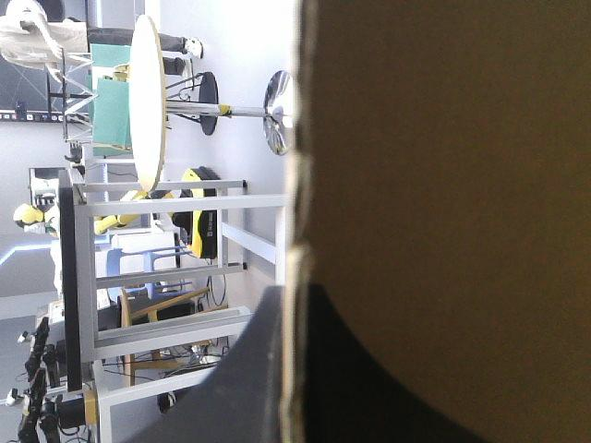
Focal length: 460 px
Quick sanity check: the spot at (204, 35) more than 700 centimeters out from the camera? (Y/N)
N
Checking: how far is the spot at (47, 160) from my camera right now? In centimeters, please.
Approximately 463.3 centimeters
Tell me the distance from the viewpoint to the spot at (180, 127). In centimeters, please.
Approximately 413.2 centimeters
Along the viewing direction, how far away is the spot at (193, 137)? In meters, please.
Approximately 3.818 meters
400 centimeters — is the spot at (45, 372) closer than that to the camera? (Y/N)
Y
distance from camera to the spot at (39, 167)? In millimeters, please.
Approximately 4605 millimeters
